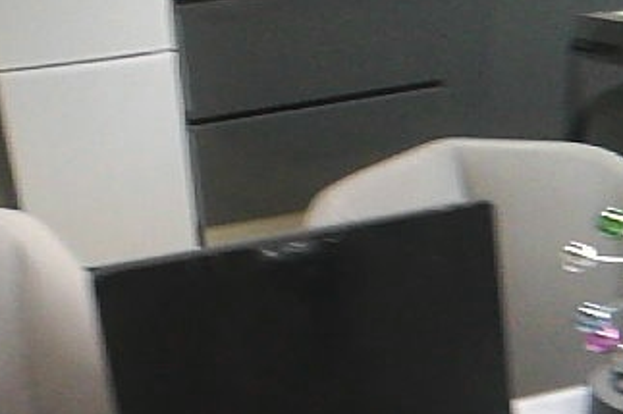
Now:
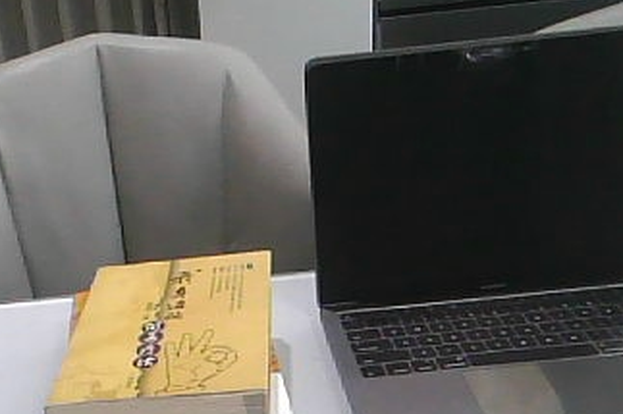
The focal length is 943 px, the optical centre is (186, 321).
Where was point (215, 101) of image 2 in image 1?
[8, 276]
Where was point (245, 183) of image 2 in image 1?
[52, 366]
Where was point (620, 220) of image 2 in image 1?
[454, 411]
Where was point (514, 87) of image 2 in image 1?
[325, 283]
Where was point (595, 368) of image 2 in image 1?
out of view
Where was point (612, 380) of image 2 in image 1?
out of view
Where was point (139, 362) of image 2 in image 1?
out of view
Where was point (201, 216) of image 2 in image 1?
[6, 404]
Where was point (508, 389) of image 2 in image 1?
out of view
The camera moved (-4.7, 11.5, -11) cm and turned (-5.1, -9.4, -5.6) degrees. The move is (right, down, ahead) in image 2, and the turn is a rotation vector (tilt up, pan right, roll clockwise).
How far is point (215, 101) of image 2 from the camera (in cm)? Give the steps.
In image 1: (8, 276)
Lens distortion: small
Without the rotation = (8, 276) rotated by (5.1, 9.4, 5.6) degrees = (173, 183)
Shift in y = 183 - 101 = 82 px
Pixels from centre = 183 - 321 = -138 px
Depth = (focal length · move down - pixels from centre · move ahead) / shift = (943 · 11.5 - (-138) · (-11)) / 82 = (10844.5 - 1518) / 82 = 9326.5 / 82 = 113.7 cm
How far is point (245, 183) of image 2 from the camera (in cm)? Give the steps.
In image 1: (52, 366)
Lens distortion: small
Without the rotation = (52, 366) rotated by (5.1, 9.4, 5.6) degrees = (208, 276)
Shift in y = 276 - 183 = 93 px
Pixels from centre = 276 - 321 = -45 px
Depth = (focal length · move down - pixels from centre · move ahead) / shift = (943 · 11.5 - (-45) · (-11)) / 93 = (10844.5 - 495) / 93 = 10349.5 / 93 = 111.3 cm
